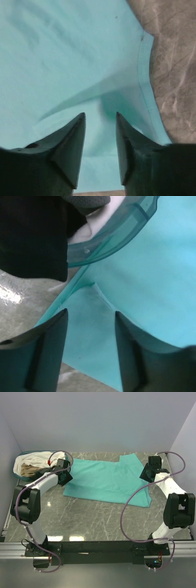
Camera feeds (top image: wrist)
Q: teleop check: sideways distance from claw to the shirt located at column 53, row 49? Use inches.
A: left by 3.0 inches
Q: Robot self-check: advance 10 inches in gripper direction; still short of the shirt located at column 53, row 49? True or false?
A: false
